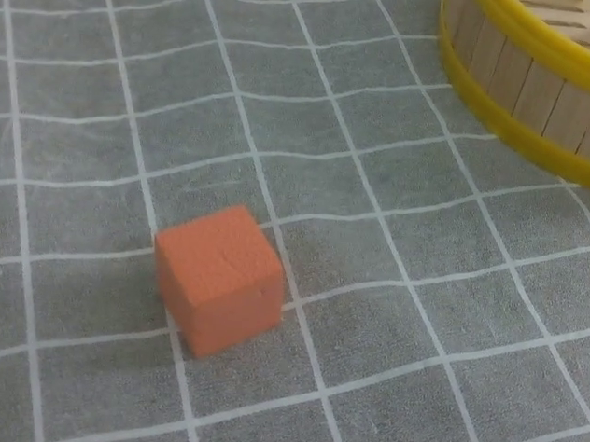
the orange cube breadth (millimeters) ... 45
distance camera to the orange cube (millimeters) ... 301
